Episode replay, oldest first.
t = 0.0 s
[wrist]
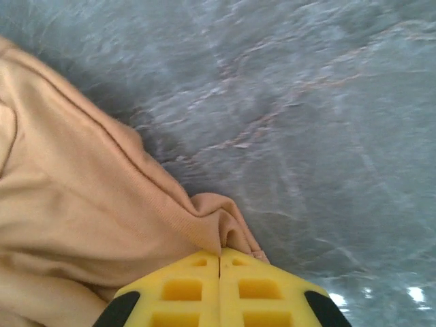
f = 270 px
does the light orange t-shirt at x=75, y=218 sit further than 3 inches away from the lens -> Yep
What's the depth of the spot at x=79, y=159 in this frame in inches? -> 3.6 inches
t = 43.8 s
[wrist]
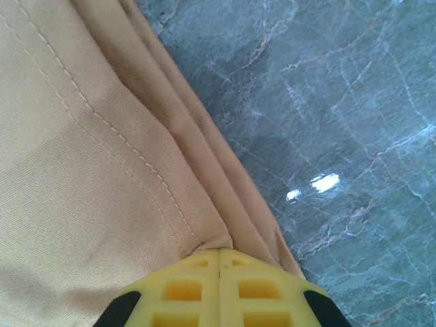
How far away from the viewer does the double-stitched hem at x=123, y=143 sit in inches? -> 2.9 inches
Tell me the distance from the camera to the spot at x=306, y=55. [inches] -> 3.0 inches
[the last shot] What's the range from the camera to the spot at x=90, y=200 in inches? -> 3.2 inches
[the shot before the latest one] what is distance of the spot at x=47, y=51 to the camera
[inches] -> 3.8 inches
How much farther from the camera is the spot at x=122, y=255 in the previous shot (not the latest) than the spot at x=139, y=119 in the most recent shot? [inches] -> 0.8 inches
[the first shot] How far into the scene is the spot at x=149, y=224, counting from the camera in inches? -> 3.5 inches
